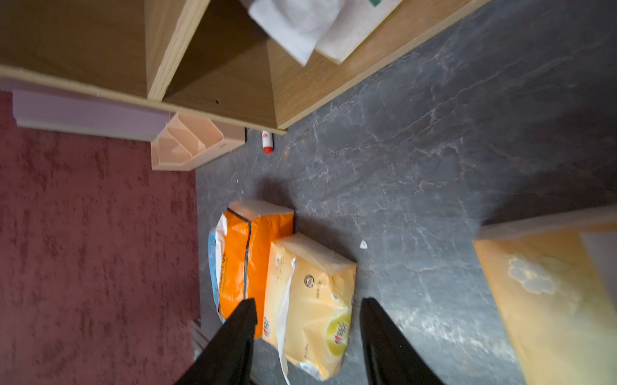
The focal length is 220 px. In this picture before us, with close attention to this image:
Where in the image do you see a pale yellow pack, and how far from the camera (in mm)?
[310,300], 224 mm

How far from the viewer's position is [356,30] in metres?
0.195

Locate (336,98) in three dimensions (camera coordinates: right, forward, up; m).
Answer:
(0.039, 0.259, 0.100)

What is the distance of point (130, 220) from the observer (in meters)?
0.550

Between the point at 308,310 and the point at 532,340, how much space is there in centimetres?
16.8

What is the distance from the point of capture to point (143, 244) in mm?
564

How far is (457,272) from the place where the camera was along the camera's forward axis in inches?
6.87

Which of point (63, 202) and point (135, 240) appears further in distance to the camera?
point (135, 240)

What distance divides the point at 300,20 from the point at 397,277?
220mm

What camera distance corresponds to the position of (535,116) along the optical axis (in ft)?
0.472

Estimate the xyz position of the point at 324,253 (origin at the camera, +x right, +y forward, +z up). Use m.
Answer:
(0.022, 0.248, -0.069)

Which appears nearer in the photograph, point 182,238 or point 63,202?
point 63,202

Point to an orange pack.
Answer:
(253, 253)

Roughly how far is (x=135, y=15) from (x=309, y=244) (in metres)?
0.284

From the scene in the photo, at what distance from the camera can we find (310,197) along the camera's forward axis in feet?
0.955

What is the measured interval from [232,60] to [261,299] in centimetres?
28.5

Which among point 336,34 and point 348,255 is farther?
point 348,255

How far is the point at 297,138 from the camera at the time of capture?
0.309 m

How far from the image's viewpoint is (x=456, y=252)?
175 mm
